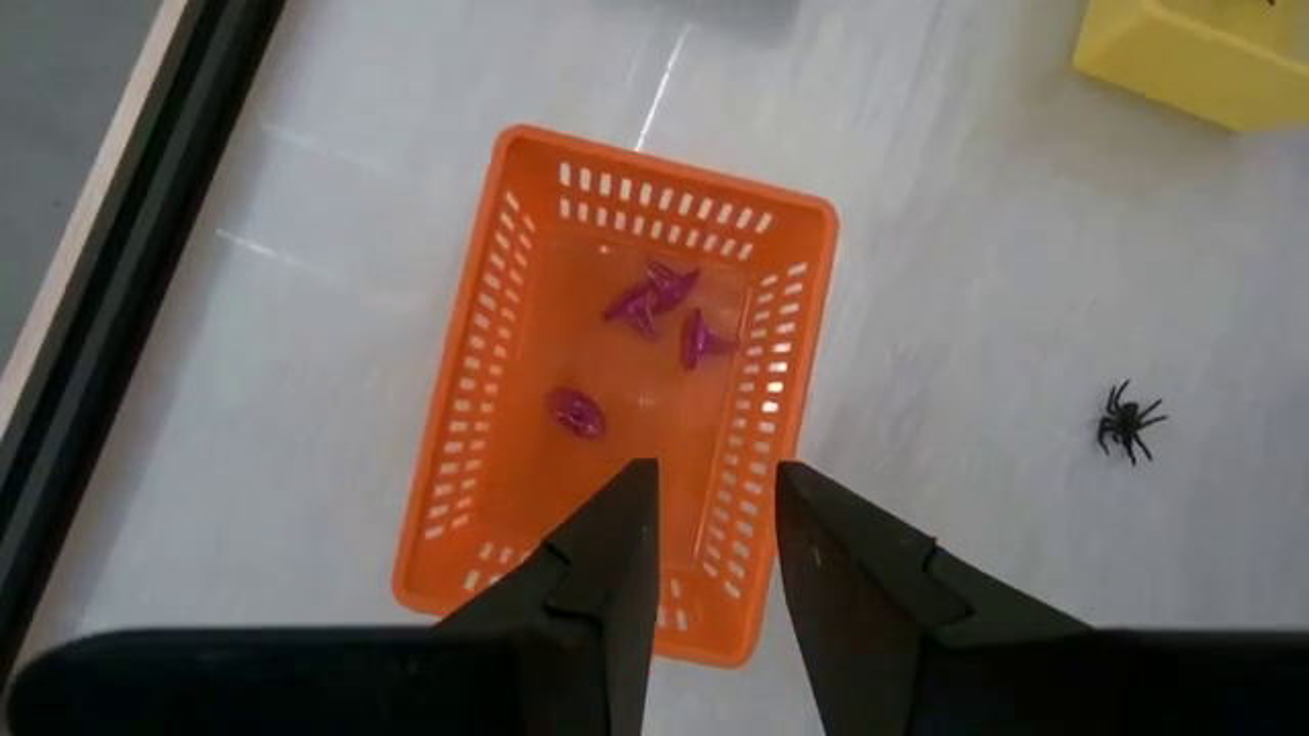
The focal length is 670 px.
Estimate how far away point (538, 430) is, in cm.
25.7
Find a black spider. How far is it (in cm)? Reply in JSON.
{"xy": [1125, 422], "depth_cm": 28.2}
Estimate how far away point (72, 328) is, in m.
0.233
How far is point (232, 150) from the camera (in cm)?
25.6
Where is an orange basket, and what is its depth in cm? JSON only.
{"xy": [614, 389], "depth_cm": 26.0}
